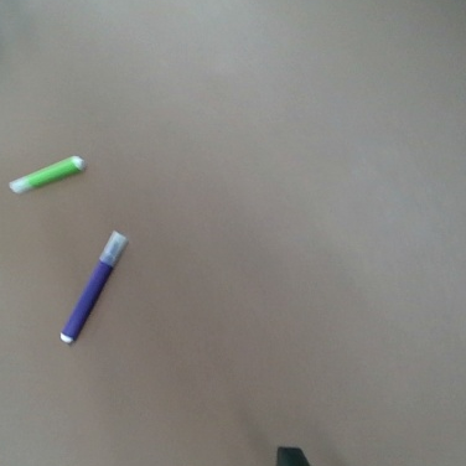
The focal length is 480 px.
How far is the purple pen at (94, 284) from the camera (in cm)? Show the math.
Real size: about 13.3 cm
Edge pixels: (64, 342), (121, 234)
Size in pixels = sqrt((121 - 64)^2 + (342 - 234)^2) = 122 px
Depth = focal length * real size / size in pixels = 480 * 13.3 / 122 = 52.3 cm
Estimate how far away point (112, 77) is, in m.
0.636
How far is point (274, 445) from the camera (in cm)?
37.1
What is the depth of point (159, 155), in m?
0.540
